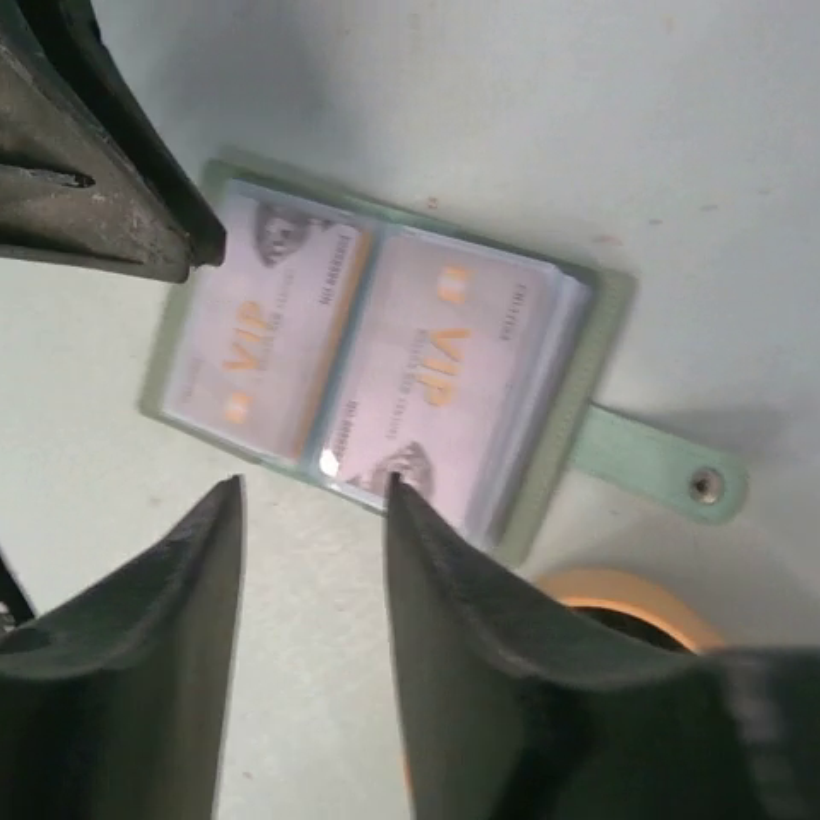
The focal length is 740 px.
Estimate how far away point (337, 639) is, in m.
0.28
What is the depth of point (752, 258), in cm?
21.9
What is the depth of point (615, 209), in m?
0.23
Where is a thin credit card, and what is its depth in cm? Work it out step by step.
Pixel: (270, 299)
Endpoints: (226, 436), (303, 200)
Span in pixels = sqrt((303 - 226)^2 + (436 - 200)^2) = 248 px
Real span ≈ 9.0 cm
Distance = focal length * real span / span in pixels = 740 * 9.0 / 248 = 26.9 cm
